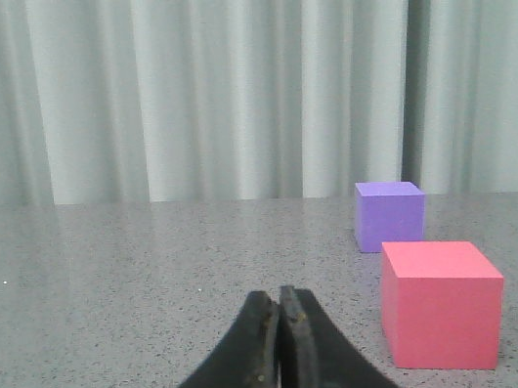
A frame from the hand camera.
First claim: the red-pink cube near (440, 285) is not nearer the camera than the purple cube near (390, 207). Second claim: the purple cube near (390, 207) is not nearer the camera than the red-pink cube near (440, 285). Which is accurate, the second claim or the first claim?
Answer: the second claim
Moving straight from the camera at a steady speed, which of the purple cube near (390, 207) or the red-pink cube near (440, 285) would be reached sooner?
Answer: the red-pink cube
